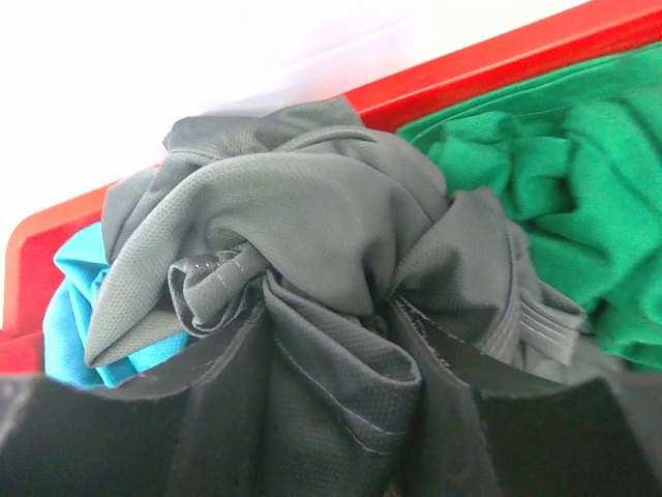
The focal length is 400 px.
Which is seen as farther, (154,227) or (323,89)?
(323,89)

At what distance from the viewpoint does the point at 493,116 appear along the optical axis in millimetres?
164

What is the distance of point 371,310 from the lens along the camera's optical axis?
0.12 meters

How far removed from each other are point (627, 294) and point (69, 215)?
250mm

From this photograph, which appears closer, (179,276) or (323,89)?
(179,276)

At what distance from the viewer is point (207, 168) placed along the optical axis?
0.12 meters

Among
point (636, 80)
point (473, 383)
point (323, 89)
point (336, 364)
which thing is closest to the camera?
point (473, 383)

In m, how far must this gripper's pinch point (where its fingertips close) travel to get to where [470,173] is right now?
0.07

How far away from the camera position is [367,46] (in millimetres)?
175

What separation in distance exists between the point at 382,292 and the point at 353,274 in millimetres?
16

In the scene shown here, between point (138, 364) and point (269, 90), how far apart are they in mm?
133

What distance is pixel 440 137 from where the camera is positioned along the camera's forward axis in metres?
0.17

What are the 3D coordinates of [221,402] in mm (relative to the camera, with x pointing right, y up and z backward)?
(-21, -30, -78)

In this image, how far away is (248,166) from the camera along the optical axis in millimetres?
116

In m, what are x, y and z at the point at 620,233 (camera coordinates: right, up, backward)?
(0.087, 0.004, -0.121)

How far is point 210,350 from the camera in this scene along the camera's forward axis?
0.09 m

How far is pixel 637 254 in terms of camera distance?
11.9 cm

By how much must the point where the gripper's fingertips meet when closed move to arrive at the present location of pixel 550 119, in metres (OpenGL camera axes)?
(0.088, 0.068, -0.011)

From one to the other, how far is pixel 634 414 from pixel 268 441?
94 millimetres

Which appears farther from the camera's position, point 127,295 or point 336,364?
point 127,295

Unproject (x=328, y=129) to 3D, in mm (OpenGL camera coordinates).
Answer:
(-1, 41, -142)

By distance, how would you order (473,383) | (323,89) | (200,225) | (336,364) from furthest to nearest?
(323,89) → (200,225) → (336,364) → (473,383)

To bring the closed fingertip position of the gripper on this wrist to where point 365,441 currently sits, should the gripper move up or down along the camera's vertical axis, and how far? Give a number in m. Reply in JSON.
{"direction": "down", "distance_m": 0.028}

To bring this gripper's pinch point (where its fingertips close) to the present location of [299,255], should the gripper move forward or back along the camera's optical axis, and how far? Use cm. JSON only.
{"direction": "back", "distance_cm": 3.6}

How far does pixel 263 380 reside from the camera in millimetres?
118

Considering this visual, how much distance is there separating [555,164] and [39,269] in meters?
0.26

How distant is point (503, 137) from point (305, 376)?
125 mm
